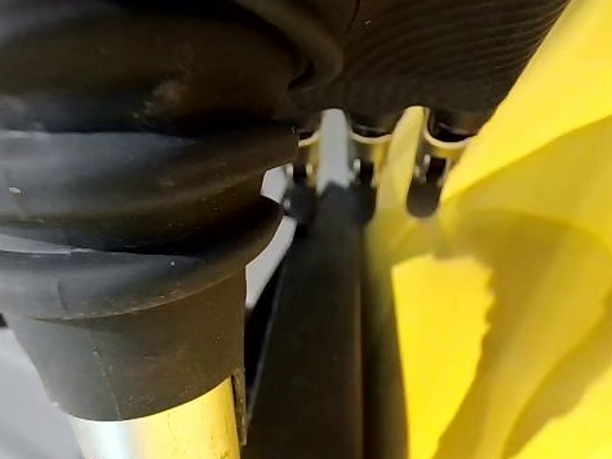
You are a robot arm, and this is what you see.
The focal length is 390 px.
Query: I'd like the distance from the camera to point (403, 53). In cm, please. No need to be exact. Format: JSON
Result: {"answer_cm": 8}
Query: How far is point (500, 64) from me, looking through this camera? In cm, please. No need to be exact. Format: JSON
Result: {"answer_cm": 8}
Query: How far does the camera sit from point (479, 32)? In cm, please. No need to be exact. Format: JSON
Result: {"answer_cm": 8}
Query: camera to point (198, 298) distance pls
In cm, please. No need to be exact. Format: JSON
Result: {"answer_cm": 7}
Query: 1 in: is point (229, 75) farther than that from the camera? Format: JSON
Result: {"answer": true}
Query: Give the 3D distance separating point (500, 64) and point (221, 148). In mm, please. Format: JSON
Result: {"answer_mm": 63}
